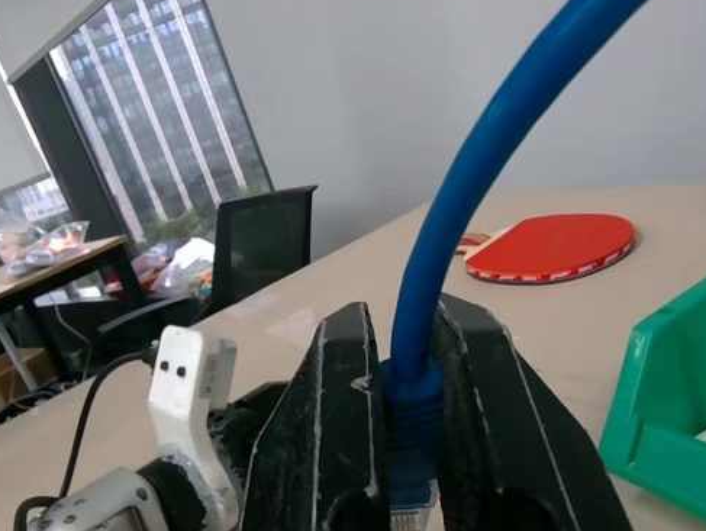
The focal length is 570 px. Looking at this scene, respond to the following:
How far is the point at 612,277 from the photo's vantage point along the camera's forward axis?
47.2 centimetres

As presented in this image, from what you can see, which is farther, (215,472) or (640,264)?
(640,264)

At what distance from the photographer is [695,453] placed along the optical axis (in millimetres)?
224

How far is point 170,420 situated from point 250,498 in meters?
0.261

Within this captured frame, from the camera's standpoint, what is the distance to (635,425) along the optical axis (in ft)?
0.765

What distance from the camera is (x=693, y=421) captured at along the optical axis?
0.243 metres

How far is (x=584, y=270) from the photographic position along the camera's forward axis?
19.23 inches

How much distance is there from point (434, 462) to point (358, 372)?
0.021 m

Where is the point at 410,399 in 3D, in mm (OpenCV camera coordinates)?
(8, 18, 76)

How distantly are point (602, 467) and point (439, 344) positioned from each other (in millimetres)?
26

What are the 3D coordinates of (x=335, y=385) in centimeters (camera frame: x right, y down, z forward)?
(-0.2, 1.4, 6.8)

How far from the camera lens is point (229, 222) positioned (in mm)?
1324

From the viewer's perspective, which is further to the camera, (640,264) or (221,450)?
(640,264)

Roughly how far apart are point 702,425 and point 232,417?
227mm

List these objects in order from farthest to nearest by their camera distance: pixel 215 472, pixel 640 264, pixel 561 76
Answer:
pixel 640 264
pixel 215 472
pixel 561 76

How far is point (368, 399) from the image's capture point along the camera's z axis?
6.6cm

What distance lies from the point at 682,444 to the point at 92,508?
10.32 inches

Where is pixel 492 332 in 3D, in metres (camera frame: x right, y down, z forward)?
(0.019, 0.009, 0.077)

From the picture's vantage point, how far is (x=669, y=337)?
0.245 m

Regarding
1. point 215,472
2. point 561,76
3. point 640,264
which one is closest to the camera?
point 561,76

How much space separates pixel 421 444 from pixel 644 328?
0.201 meters

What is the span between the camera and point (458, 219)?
66 millimetres

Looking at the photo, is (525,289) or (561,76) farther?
(525,289)
